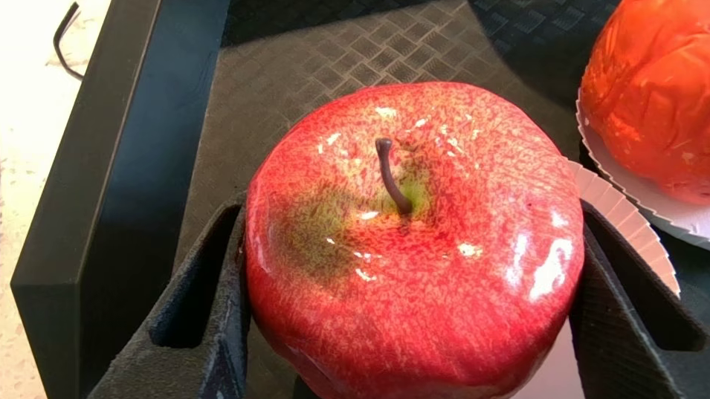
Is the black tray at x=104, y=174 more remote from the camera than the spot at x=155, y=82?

No

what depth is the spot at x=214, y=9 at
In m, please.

0.249 meters

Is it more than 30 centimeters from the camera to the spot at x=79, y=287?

No

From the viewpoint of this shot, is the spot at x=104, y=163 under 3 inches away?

No

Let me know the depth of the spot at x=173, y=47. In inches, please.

8.5 inches

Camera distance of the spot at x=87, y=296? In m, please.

0.153 meters

